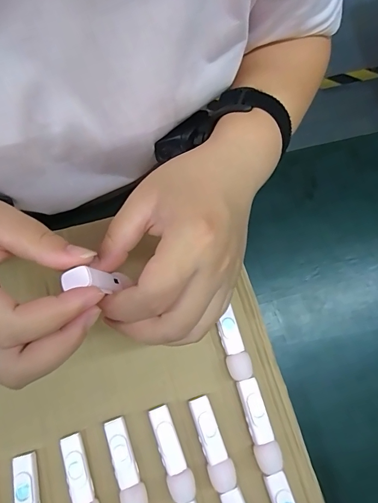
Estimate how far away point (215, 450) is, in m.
0.272
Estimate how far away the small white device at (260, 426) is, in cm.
28.4
